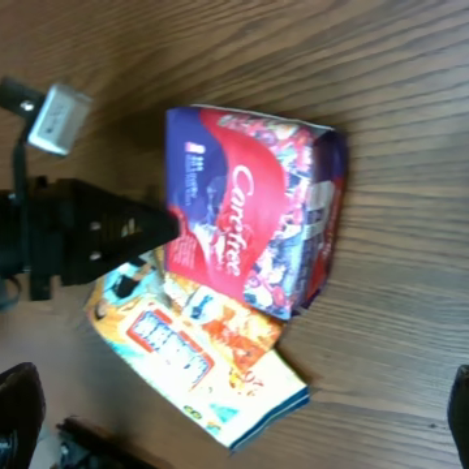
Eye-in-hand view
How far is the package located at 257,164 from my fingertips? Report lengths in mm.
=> around 178 mm
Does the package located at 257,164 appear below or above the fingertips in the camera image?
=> above
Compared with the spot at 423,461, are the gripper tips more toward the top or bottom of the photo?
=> top
